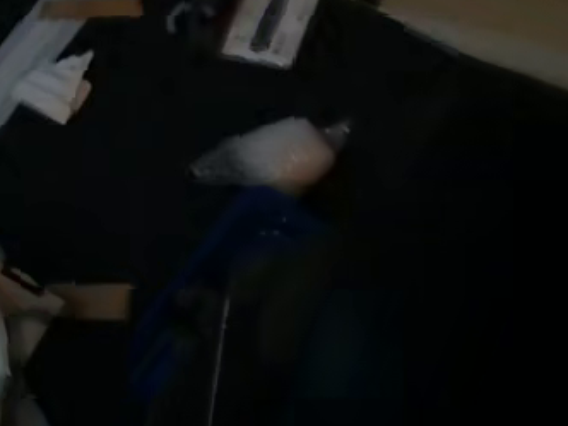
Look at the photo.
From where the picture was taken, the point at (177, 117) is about 64.9 cm away.
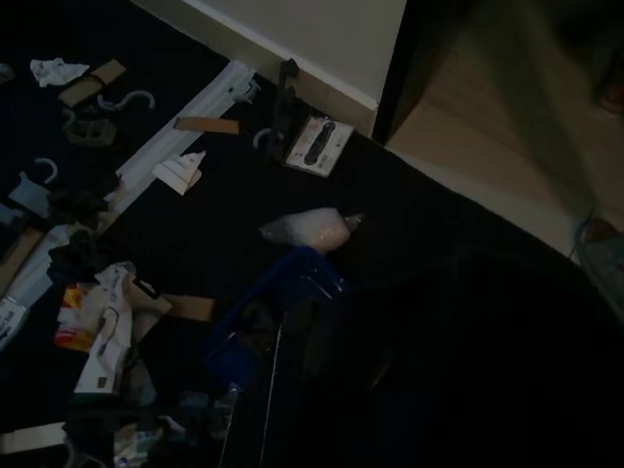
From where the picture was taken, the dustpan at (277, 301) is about 58.7 cm away.
